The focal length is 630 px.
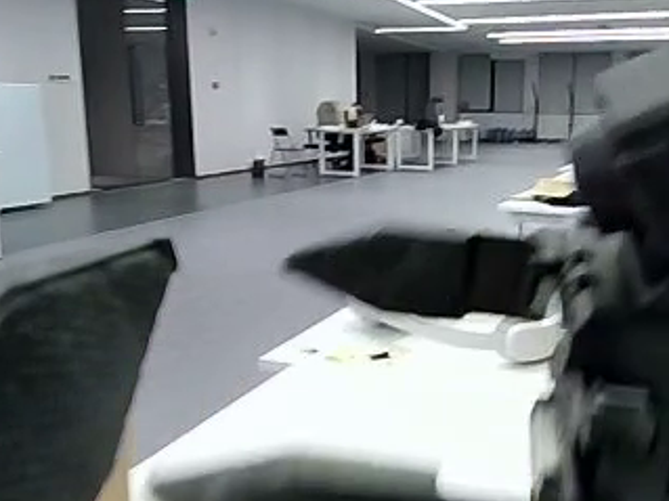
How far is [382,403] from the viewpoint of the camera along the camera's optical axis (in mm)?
615

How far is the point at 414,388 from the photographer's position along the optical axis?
0.642 m

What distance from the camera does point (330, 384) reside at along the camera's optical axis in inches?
25.83

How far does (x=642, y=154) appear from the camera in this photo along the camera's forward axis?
13.0 centimetres

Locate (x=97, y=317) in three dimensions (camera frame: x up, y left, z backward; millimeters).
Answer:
(-8, 28, -80)

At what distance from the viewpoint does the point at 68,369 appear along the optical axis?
7.4 centimetres

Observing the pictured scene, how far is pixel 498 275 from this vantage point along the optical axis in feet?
0.583

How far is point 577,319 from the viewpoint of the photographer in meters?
0.140

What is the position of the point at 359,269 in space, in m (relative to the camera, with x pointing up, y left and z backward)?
(-0.005, -0.008, -0.184)

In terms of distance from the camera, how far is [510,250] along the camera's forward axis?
0.577ft

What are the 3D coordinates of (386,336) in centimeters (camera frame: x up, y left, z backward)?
(-10.3, -6.4, -75.9)

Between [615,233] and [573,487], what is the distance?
2.28 inches

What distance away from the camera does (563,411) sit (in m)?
0.144
